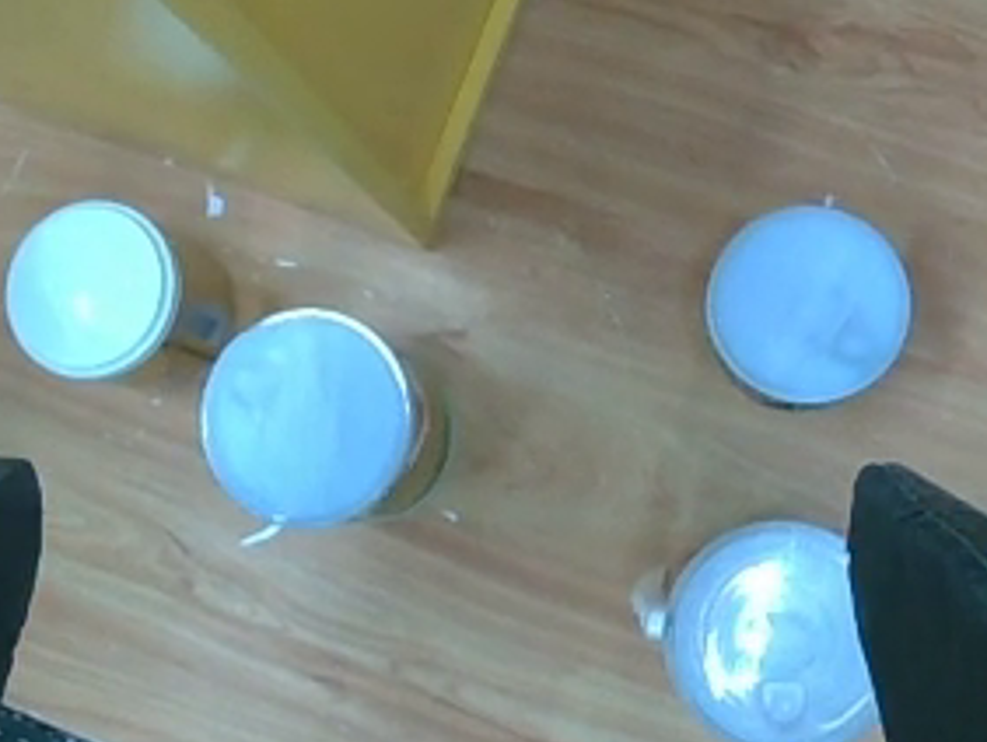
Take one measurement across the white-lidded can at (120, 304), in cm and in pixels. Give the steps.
Actual span: about 6.5 cm
Edges: (98, 202), (134, 369)
Span in pixels = sqrt((134 - 98)^2 + (369 - 202)^2) = 171 px
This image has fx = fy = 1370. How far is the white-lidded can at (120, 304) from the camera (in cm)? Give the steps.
Distance = focal length * actual span / span in pixels = 1370 * 6.5 / 171 = 52.1 cm
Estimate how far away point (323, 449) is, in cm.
46.8
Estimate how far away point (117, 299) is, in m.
0.501
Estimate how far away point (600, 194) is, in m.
0.555
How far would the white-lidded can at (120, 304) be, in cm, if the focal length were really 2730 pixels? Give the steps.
Distance = focal length * actual span / span in pixels = 2730 * 6.5 / 171 = 103.8 cm
